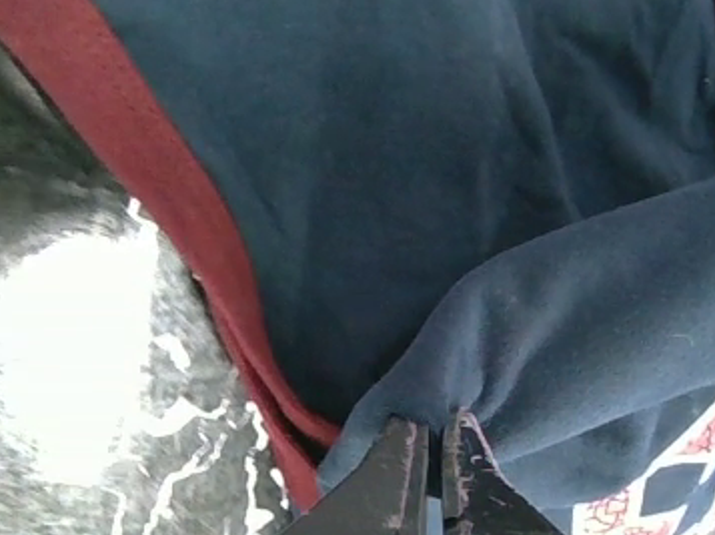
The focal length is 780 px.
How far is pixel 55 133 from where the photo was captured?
18.1 centimetres

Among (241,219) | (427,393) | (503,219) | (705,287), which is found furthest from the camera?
(503,219)

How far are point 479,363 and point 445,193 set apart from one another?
8.0cm

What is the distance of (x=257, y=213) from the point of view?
19.9cm

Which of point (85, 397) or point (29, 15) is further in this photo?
point (85, 397)

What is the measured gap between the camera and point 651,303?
0.16m

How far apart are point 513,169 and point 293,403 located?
0.09m

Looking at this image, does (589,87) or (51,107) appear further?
(589,87)

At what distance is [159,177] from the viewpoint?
0.611 feet

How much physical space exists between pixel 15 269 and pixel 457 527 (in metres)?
0.14

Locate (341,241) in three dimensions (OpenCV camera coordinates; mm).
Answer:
(-4, -7, 210)

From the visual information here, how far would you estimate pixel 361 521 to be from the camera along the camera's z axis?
85 millimetres

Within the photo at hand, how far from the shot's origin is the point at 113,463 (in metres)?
0.21

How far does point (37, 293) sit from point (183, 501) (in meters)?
0.08

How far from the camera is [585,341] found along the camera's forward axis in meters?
0.15

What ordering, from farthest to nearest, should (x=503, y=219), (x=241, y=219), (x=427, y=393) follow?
(x=503, y=219)
(x=241, y=219)
(x=427, y=393)

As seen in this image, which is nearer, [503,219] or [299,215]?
[299,215]

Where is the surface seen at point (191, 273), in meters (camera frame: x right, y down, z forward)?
(-0.042, 0.002, 0.207)

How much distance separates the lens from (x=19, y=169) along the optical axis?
18.0cm

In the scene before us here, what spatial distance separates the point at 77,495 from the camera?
0.697ft

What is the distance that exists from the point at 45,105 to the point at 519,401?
0.12m

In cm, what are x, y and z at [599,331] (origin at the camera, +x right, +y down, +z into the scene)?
(5.0, 1.3, 15.5)

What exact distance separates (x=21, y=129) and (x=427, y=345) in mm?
100
